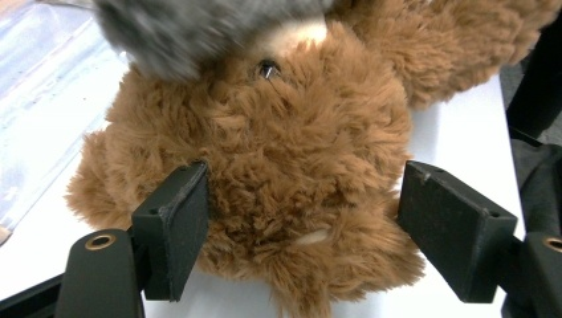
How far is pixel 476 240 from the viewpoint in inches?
2.46

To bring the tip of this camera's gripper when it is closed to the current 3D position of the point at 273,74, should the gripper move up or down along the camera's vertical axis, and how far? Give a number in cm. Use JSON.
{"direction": "up", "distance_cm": 3.4}

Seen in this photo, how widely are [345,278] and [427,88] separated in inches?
3.72

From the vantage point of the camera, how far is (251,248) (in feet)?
0.298

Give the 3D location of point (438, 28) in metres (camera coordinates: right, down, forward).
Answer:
(0.074, -0.062, 0.135)

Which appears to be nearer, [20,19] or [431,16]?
[431,16]

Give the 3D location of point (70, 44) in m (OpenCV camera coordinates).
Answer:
(-0.208, -0.114, 0.282)

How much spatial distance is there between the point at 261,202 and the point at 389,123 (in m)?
0.048

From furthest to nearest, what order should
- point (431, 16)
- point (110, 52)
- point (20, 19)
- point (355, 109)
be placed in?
point (20, 19) > point (110, 52) > point (431, 16) > point (355, 109)

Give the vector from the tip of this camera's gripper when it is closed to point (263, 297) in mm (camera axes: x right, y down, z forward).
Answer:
(-19, 67, 40)

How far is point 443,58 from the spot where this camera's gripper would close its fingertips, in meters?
0.089

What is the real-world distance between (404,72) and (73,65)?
286 millimetres

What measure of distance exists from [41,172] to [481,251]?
10.11 inches

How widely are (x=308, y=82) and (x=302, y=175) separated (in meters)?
0.028

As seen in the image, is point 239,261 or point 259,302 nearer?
point 239,261

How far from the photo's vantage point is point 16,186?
0.198m

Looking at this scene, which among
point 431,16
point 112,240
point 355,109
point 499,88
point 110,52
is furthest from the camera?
point 110,52

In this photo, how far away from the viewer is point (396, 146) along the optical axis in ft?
0.300

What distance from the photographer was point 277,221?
0.087 m

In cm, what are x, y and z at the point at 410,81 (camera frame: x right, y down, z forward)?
(5.9, -3.6, 13.2)

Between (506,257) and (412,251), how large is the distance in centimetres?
3.1

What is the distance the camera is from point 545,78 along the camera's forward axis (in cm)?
37.4

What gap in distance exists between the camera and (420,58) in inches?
5.23

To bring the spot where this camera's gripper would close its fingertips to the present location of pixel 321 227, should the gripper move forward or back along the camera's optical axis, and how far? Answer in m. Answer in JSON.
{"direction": "back", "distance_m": 0.027}

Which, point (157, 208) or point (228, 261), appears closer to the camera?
point (157, 208)

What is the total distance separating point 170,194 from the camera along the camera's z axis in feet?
0.232

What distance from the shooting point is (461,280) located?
0.226ft
